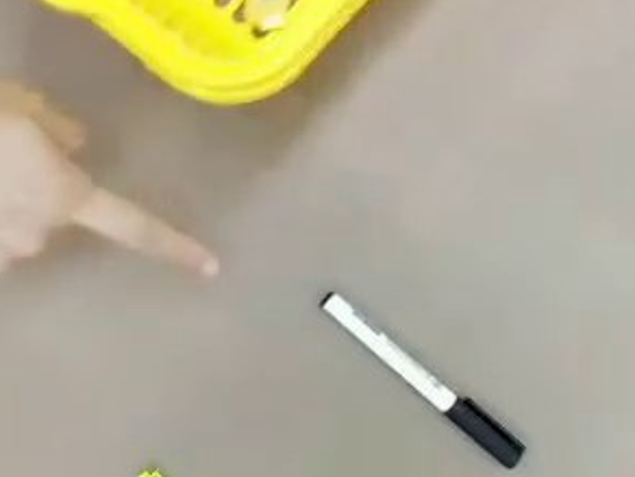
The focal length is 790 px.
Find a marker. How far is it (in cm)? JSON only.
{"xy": [466, 414], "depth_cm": 40.7}
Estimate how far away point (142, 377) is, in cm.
43.4
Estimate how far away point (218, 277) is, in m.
0.422
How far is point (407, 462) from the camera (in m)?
0.423
